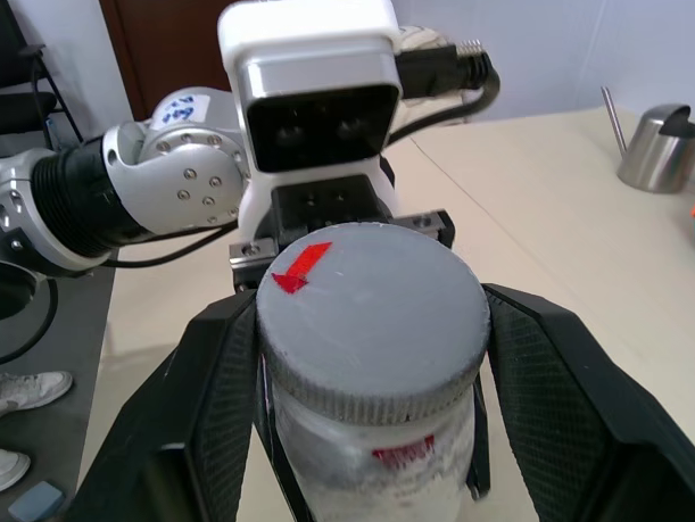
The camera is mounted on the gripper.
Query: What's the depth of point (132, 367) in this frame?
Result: 33.5 cm
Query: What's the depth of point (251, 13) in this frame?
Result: 11.1 cm
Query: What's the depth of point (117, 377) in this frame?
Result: 32.8 cm
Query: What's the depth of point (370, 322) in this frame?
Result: 9.0 cm
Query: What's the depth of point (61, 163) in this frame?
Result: 21.7 cm
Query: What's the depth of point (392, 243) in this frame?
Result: 10.7 cm
